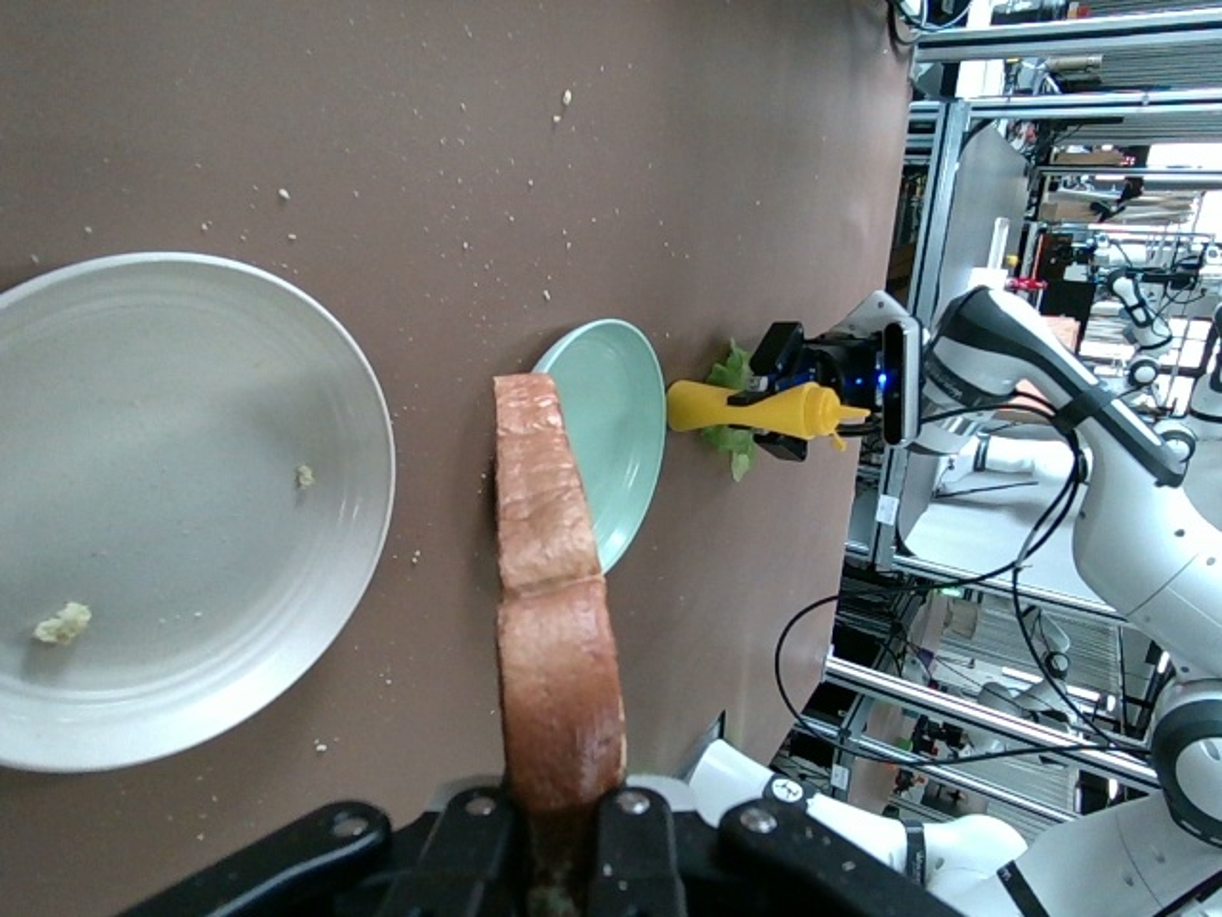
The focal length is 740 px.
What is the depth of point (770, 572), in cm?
109.8
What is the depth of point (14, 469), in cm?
25.0
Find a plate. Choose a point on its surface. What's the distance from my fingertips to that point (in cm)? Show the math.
Where the fingertips would meet: pixel (571, 746), depth ~ 16.4 cm
Plate: pixel (172, 383), depth ~ 29.0 cm
Forward = object depth - fingertip depth = 29.0 - 16.4 = 12.6 cm
Right of the fingertips ~ -16.6 cm
Down from the fingertips ~ -9.5 cm
Total distance = sqrt(forward**2 + right**2 + down**2) = sqrt(12.6**2 + (-16.6)**2 + (-9.5)**2) = 22.9 cm
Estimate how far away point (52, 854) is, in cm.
29.1
